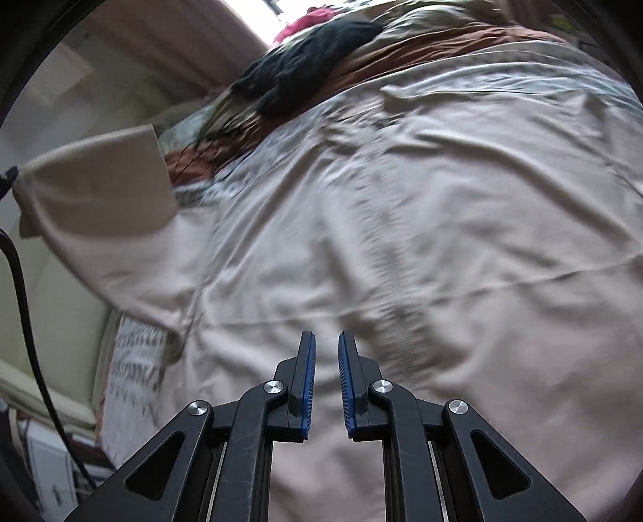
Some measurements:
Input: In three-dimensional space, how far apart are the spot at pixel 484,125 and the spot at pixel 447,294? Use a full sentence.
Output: The estimated distance from the spot at pixel 447,294 to the spot at pixel 484,125 is 24.3 cm.
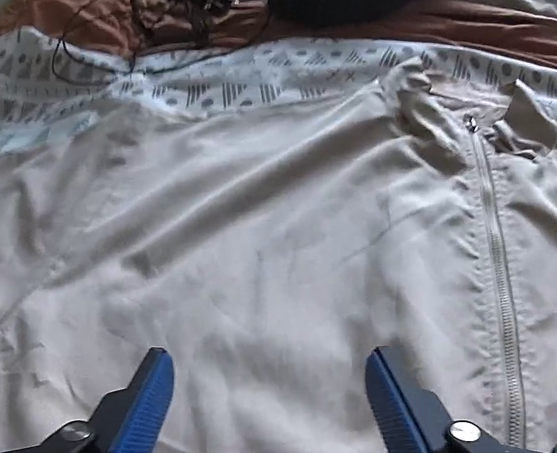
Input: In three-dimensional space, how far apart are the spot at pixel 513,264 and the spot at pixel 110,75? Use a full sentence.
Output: The estimated distance from the spot at pixel 110,75 to the spot at pixel 513,264 is 53.8 cm.
